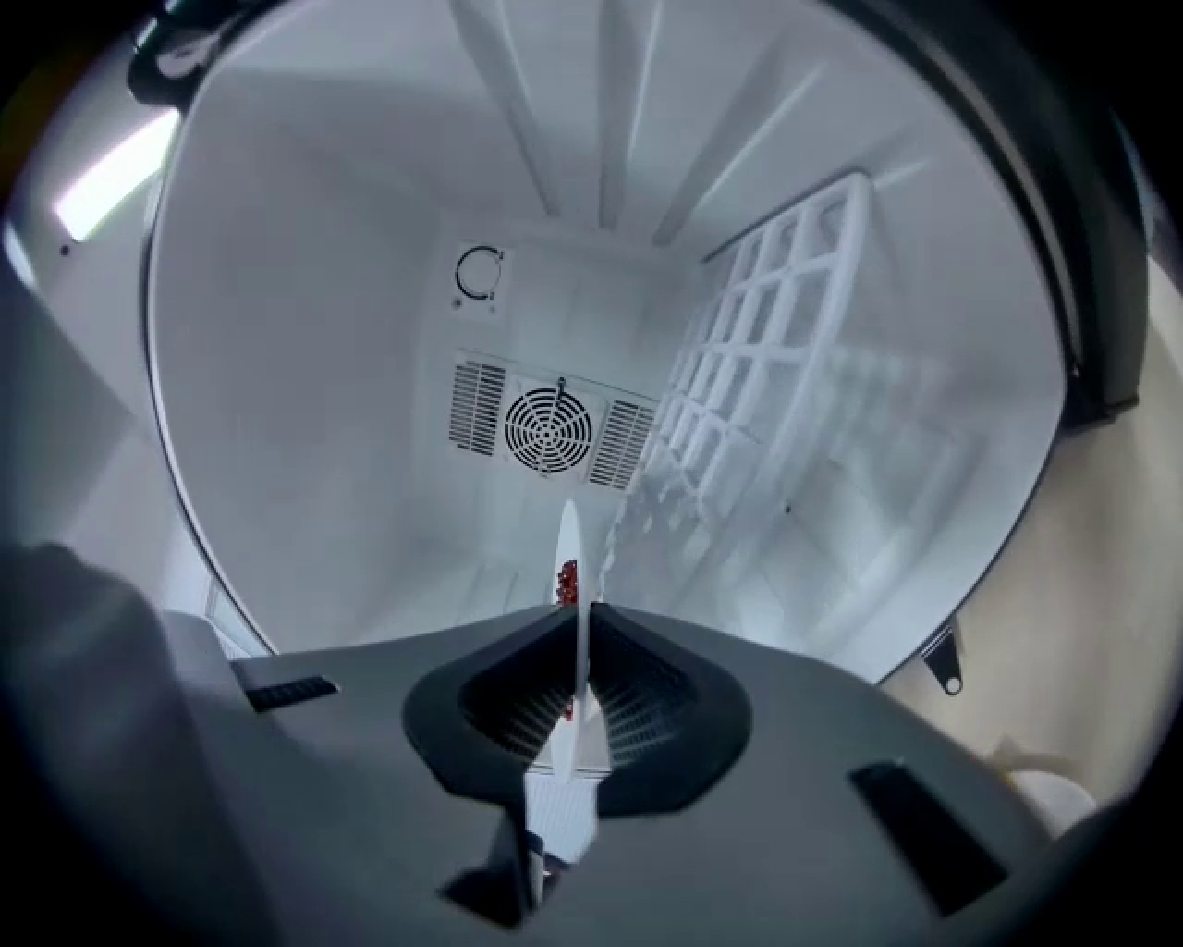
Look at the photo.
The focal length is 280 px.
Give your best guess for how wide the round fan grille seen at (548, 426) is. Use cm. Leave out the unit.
8

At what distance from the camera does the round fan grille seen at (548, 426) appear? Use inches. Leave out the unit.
10

